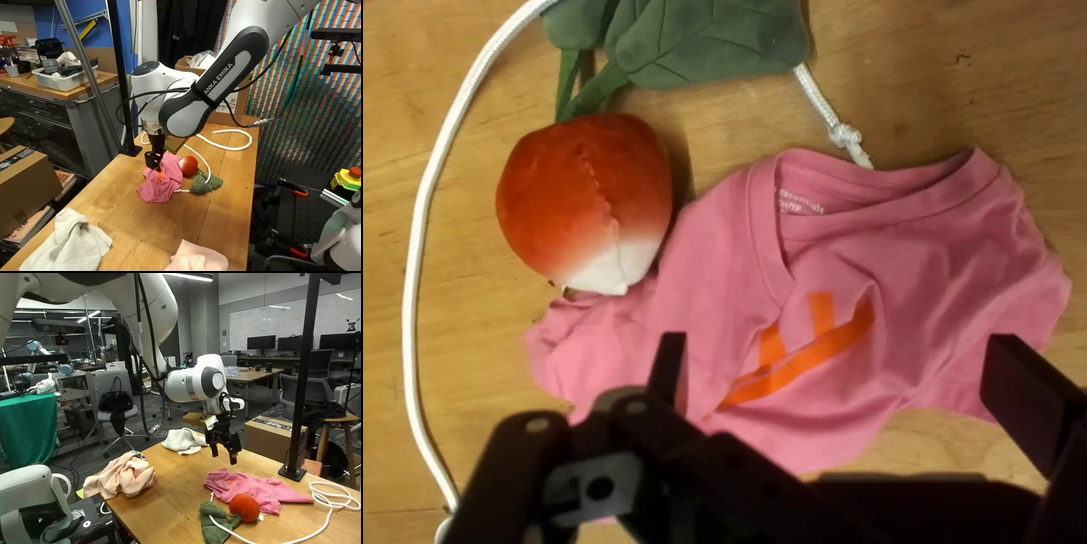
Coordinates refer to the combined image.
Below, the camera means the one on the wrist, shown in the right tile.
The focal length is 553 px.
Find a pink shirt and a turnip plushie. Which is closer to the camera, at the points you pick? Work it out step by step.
Pink shirt: at (715, 272), depth ~ 25.5 cm
Turnip plushie: at (584, 197), depth ~ 21.4 cm
Depths: 21.4 < 25.5
Closer: turnip plushie
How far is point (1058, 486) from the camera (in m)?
0.084
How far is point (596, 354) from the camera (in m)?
0.275
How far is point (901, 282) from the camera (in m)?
0.251
